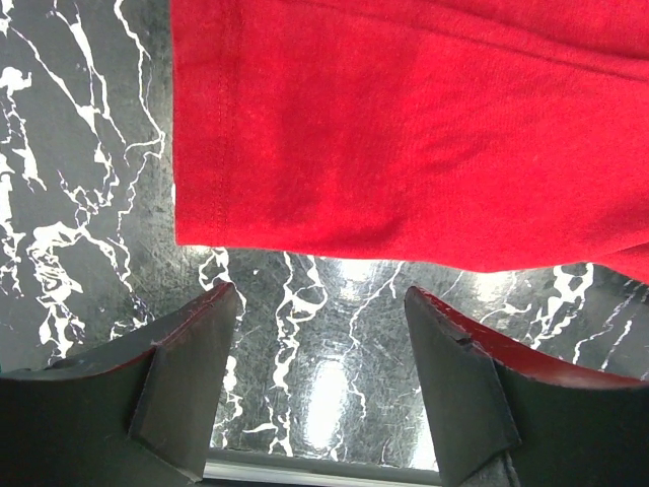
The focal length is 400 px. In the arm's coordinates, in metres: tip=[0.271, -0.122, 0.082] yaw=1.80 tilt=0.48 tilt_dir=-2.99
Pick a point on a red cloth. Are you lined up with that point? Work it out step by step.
Red cloth: pixel (467, 134)
Spot straight below the gripper: (317, 238)
Gap right in the picture ~ 0.071 m
Gap up in the picture ~ 0.054 m
Picture right, in the arm's axes = (cos(yaw), sin(yaw)) = (cos(1.80), sin(1.80)) = (-0.227, 0.974)
Picture up, in the arm's axes = (-sin(yaw), cos(yaw)) = (-0.974, -0.227)
Move = gap right * picture right + gap up * picture up = 0.071 * (-0.227, 0.974) + 0.054 * (-0.974, -0.227) = (-0.069, 0.057) m
New position = tip + move = (0.271, -0.122) + (-0.069, 0.057) = (0.202, -0.065) m
Length of the move = sqrt((-0.069)**2 + 0.057**2) = 0.089 m
Lined up (within 0.02 m)? 0.089 >= 0.02, so no
